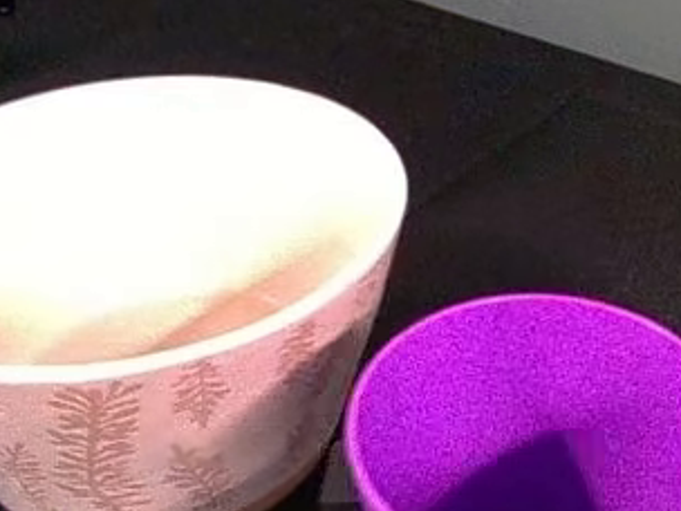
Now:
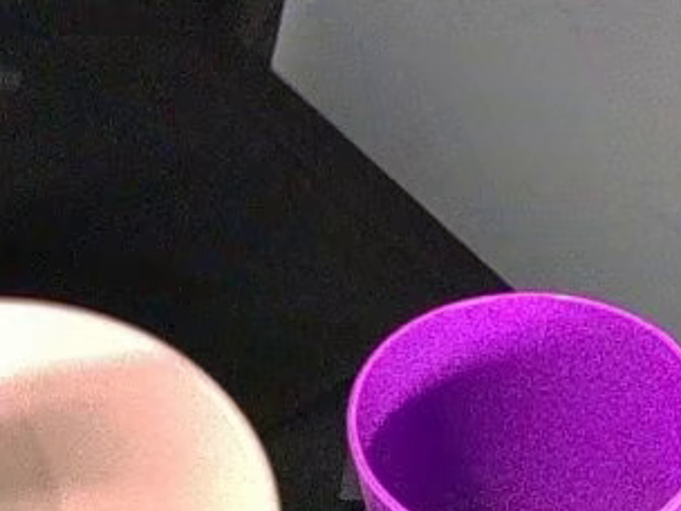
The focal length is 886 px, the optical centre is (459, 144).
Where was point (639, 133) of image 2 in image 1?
out of view
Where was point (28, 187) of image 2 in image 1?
hidden
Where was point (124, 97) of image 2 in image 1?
[217, 30]
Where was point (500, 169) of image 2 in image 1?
[613, 36]
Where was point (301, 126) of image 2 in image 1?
[386, 9]
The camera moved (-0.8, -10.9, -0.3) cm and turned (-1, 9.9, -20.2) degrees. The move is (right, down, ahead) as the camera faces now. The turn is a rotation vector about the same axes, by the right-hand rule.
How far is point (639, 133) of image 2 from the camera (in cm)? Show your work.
In image 1: out of view, so can't triangulate
Depth by eye ≈ 75.2 cm
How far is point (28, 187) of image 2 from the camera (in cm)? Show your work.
In image 1: hidden, so can't triangulate
Depth by eye ≈ 40.6 cm
